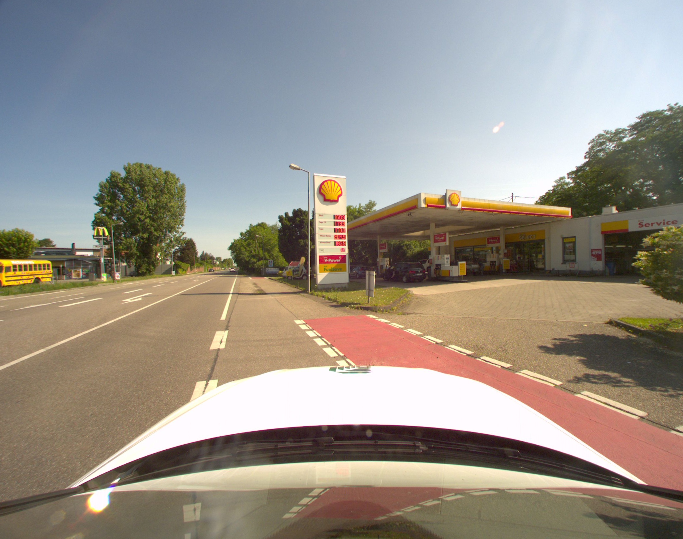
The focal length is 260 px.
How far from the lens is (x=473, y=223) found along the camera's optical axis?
22306mm

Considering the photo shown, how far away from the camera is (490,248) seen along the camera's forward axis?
90.5 ft

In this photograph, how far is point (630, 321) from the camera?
611 centimetres

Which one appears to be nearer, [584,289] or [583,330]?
[583,330]

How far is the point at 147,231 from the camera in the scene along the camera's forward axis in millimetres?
56664

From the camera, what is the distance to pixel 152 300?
12.6 m

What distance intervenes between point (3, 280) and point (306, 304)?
106 ft

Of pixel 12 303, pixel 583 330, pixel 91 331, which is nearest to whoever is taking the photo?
pixel 583 330

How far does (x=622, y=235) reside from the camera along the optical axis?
19168 millimetres

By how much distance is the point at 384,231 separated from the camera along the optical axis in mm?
26502

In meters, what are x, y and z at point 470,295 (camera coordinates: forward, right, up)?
(12.41, 6.31, -1.26)

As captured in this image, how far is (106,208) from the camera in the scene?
53834 millimetres

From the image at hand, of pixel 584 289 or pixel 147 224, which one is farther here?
pixel 147 224

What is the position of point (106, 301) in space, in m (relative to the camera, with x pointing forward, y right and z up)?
(12.50, -11.18, -1.49)

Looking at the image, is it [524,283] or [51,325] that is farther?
[524,283]

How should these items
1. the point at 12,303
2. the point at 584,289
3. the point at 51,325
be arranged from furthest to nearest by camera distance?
the point at 12,303 → the point at 584,289 → the point at 51,325

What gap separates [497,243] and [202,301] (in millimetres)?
25984

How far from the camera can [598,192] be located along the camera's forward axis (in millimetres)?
39957

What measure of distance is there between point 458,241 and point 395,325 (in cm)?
2830

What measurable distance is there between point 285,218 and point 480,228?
31.6 meters

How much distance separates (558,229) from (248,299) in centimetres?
2471

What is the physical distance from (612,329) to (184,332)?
10163mm

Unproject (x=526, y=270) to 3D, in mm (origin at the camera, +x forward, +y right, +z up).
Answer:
(26294, 19267, -62)
